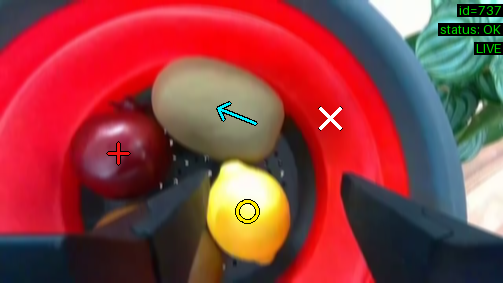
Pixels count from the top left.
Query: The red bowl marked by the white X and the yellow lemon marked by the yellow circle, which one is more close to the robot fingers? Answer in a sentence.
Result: The yellow lemon, it's closer.
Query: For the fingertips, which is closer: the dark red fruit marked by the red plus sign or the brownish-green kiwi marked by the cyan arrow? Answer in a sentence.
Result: The brownish-green kiwi is nearer.
